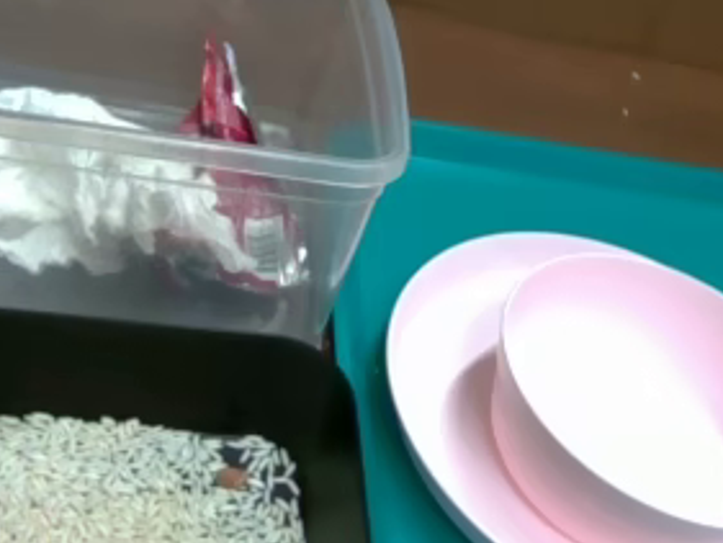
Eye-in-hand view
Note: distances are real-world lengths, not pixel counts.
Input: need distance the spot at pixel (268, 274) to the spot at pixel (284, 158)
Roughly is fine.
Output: about 5 cm
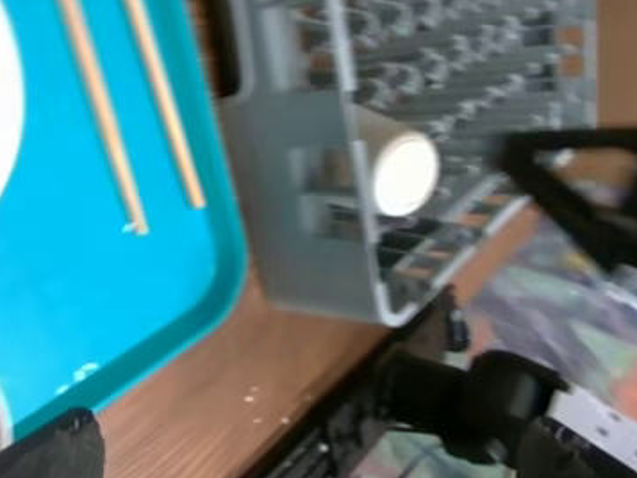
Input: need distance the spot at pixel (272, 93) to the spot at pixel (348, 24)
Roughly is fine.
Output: about 14 cm
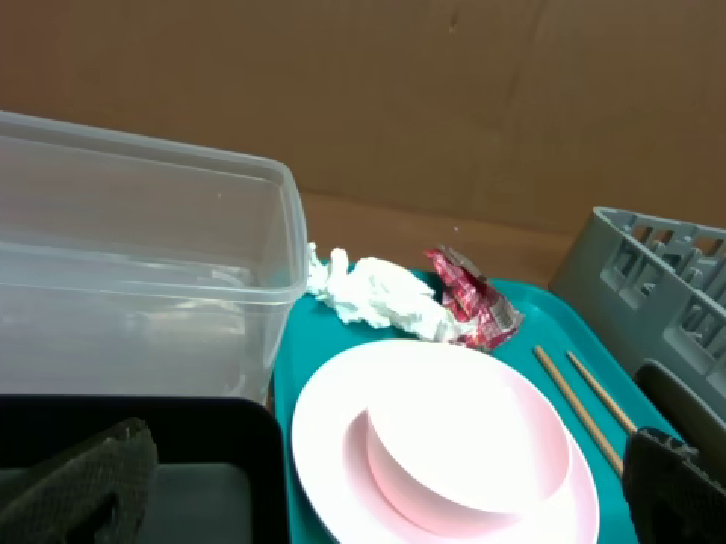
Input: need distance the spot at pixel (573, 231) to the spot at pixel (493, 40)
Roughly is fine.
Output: about 31 cm
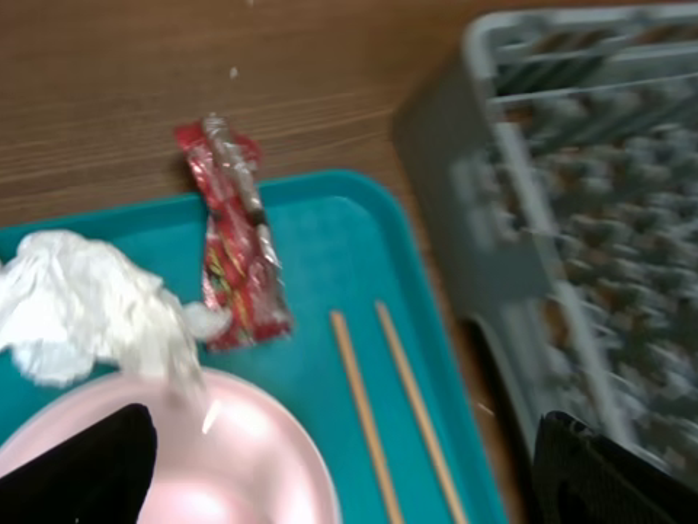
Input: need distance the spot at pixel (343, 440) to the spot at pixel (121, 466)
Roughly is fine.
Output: about 23 cm
